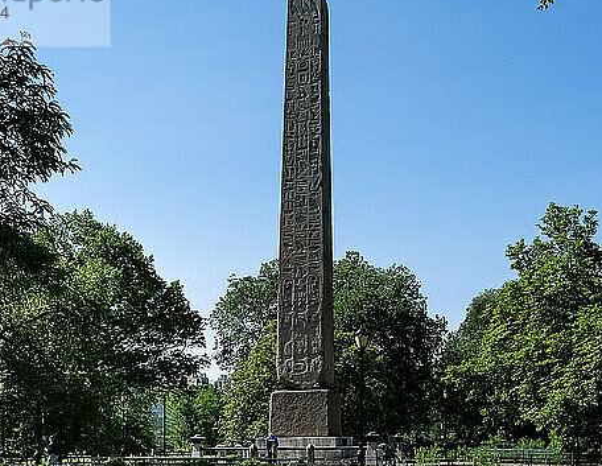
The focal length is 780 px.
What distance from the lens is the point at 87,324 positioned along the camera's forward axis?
51.1 feet

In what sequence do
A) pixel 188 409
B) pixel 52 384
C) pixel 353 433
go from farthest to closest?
1. pixel 188 409
2. pixel 353 433
3. pixel 52 384

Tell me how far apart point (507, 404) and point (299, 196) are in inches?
614

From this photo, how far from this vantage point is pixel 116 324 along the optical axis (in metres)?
34.9

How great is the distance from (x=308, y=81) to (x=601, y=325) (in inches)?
411

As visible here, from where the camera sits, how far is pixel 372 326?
136ft

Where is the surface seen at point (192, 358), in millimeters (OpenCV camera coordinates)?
(-5422, 6250, 38534)

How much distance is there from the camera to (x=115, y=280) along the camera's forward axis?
34.3 meters

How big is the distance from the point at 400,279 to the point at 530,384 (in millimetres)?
18592

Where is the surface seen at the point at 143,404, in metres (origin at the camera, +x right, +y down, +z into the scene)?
(-7.54, 8.20, 36.93)

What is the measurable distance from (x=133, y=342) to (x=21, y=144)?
25.3 metres

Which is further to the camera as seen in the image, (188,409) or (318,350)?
(188,409)

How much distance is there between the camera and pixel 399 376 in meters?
42.3

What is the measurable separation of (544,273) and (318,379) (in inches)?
439

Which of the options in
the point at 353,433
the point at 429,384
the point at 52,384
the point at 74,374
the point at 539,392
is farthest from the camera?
the point at 429,384

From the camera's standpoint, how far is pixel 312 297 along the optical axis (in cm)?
1949

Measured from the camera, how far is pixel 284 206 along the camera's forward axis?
66.4ft

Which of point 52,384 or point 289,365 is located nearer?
point 52,384

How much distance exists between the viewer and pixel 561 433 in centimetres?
2326

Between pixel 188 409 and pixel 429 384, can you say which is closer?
pixel 429 384

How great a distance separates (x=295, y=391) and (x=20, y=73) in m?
10.5

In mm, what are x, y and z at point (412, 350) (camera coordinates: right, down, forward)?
(6257, 6592, 43302)

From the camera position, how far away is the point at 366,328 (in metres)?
41.2
